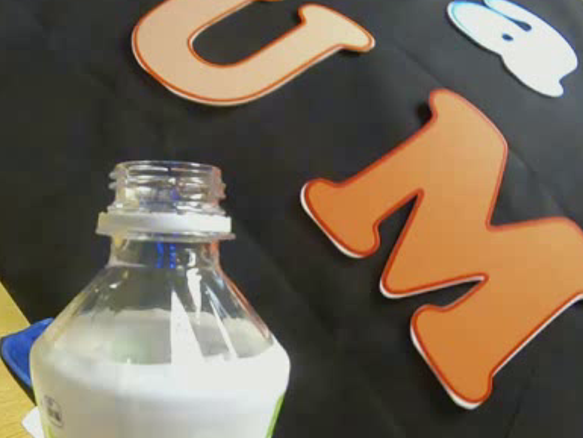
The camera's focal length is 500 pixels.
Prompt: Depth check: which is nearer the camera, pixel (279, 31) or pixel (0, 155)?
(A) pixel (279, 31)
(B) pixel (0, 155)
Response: (B) pixel (0, 155)

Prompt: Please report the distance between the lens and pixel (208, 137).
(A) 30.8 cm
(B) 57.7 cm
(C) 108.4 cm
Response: (B) 57.7 cm

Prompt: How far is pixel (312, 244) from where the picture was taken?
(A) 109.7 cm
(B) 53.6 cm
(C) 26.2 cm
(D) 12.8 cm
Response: (B) 53.6 cm

